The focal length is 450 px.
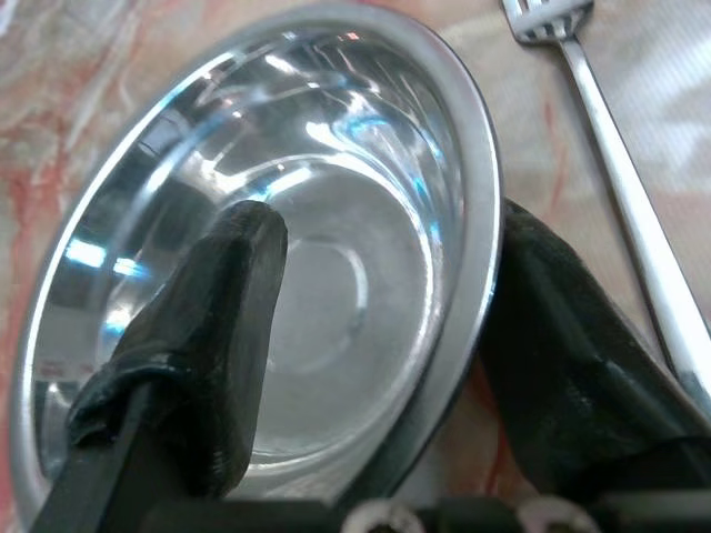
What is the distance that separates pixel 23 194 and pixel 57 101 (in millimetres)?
95

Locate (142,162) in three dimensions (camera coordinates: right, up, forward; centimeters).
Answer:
(-7.5, 3.6, 16.2)

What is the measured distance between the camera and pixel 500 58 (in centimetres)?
13.8

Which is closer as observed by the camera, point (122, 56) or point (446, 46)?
point (446, 46)

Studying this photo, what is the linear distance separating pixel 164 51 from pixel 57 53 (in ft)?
0.666

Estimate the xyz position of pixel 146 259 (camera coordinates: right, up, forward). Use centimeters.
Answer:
(-7.8, 0.1, 17.0)

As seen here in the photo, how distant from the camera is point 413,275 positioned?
127mm

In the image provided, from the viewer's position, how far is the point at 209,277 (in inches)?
2.57

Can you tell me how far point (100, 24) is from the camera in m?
0.389

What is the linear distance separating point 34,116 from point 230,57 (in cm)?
34.2

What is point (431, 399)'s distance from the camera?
64 mm

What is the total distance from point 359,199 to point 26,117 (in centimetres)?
40.1

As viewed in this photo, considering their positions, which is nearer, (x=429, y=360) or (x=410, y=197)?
(x=429, y=360)

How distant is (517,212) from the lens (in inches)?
3.13

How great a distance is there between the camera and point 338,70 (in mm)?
130

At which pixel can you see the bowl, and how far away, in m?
[333,255], 0.143 m

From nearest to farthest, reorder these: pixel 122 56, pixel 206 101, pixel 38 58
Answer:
pixel 206 101 < pixel 122 56 < pixel 38 58

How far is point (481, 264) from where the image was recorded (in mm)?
68
